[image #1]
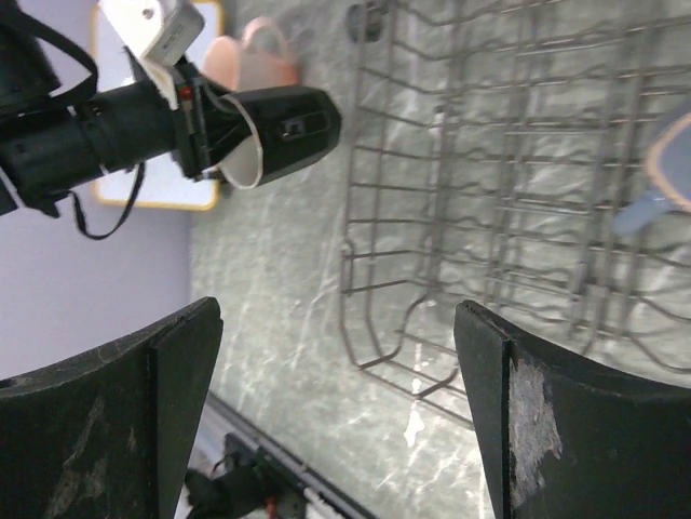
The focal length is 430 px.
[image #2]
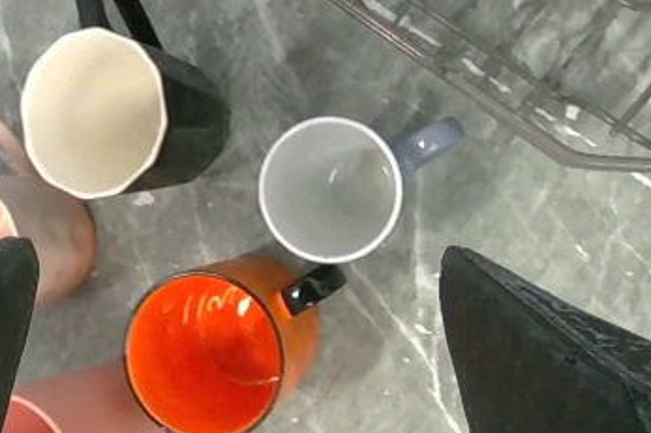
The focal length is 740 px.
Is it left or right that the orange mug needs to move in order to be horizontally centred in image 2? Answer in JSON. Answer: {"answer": "right"}
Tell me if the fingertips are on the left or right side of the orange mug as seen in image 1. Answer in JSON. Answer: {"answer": "right"}
